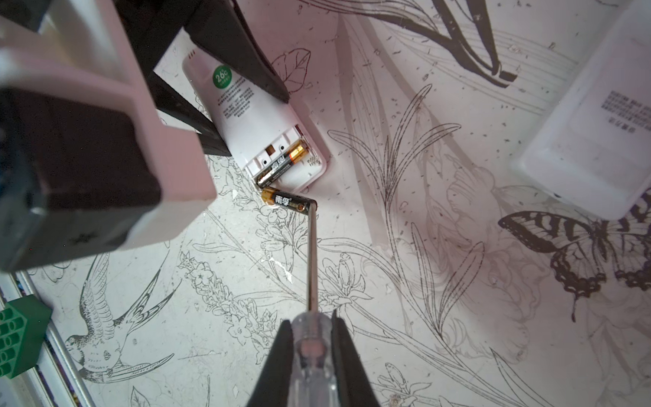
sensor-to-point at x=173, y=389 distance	218 mm
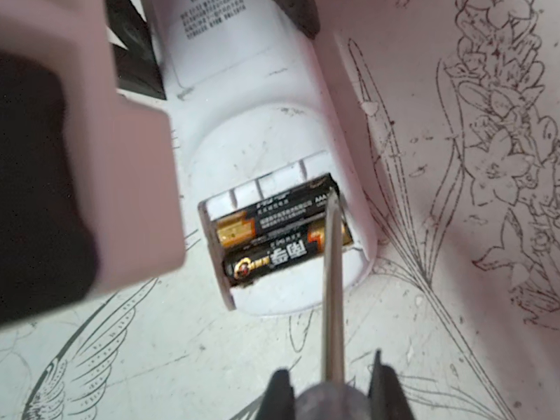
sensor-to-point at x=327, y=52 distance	164 mm
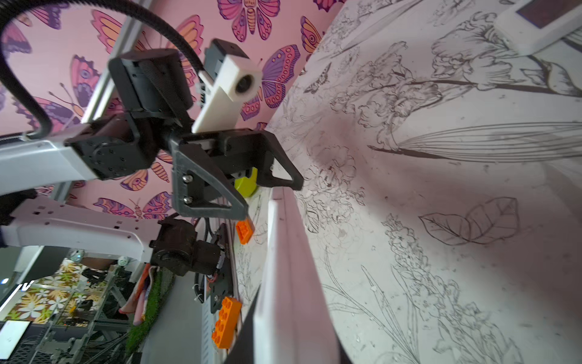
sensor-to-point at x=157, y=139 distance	268 mm
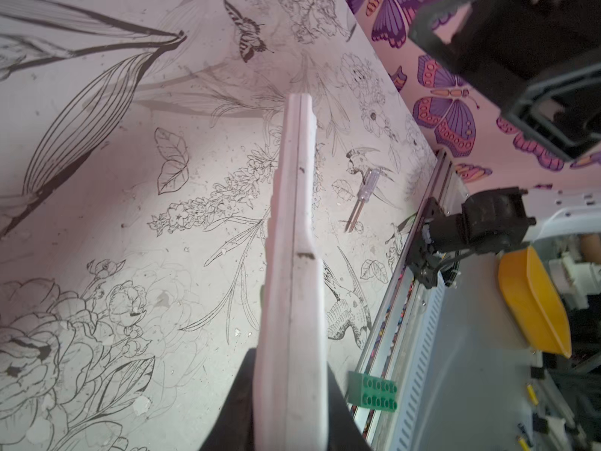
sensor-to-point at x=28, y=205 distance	171 mm
